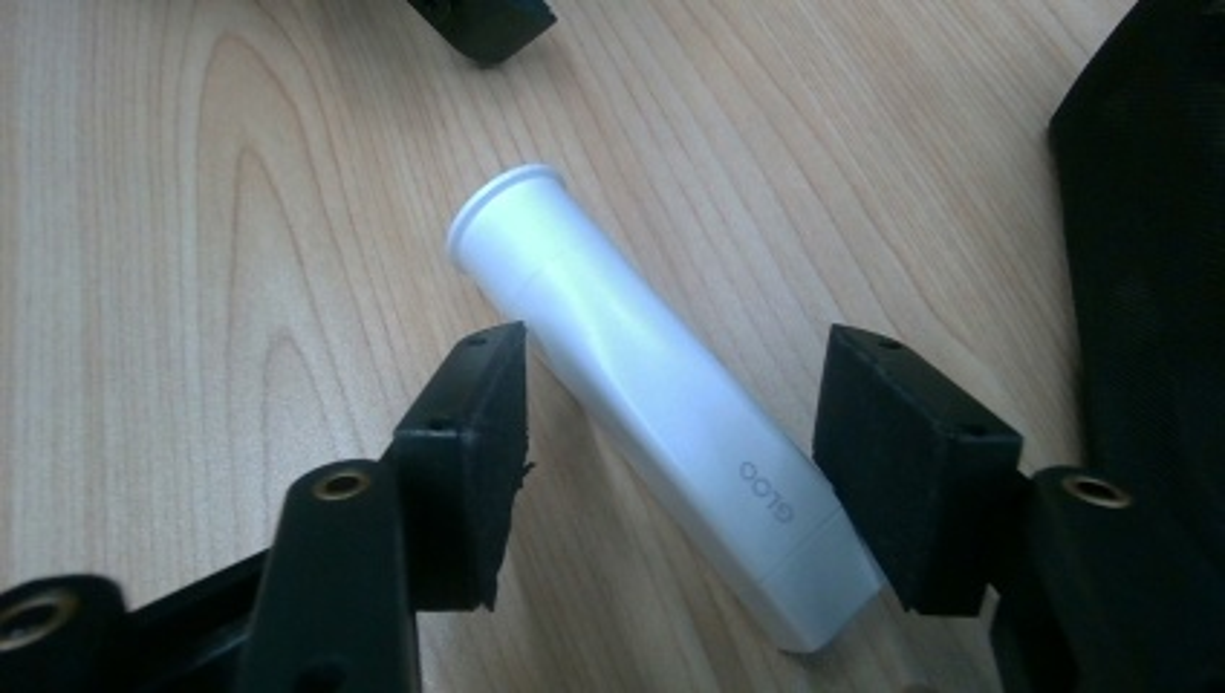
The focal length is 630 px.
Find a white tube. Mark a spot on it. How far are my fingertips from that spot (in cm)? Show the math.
Where the fingertips would meet: pixel (661, 382), depth ~ 11.2 cm
White tube: pixel (746, 495), depth ~ 9.8 cm
Forward = object depth - fingertip depth = 9.8 - 11.2 = -1.4 cm
Right of the fingertips ~ 1.2 cm
Down from the fingertips ~ 1.7 cm
Total distance = sqrt(forward**2 + right**2 + down**2) = sqrt((-1.4)**2 + 1.2**2 + 1.7**2) = 2.5 cm
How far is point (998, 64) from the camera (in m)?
0.17
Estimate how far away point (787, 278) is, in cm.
13.3
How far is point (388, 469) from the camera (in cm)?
6.9
